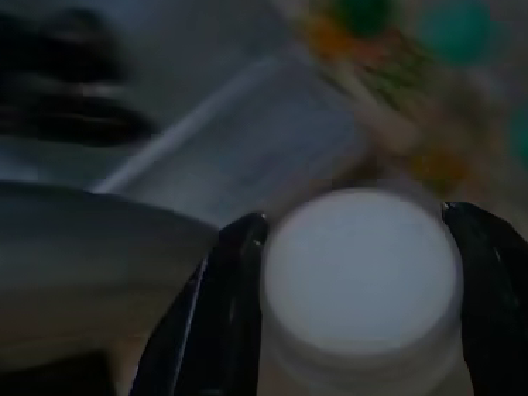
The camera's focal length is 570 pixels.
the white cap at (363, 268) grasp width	3.0 centimeters
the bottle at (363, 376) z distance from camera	8.5 centimeters
